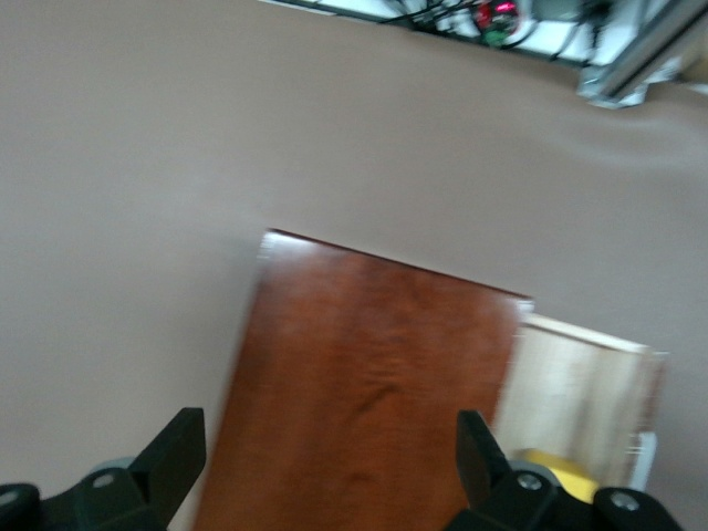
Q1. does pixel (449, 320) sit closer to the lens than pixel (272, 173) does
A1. Yes.

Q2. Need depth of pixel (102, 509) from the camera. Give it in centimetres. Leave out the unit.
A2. 9.9

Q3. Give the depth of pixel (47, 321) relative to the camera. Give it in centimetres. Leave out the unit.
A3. 67.5

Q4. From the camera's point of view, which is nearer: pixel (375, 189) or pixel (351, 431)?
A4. pixel (351, 431)

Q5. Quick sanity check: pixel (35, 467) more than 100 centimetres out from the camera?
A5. No.

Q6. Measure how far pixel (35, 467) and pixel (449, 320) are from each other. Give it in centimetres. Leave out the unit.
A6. 69.6

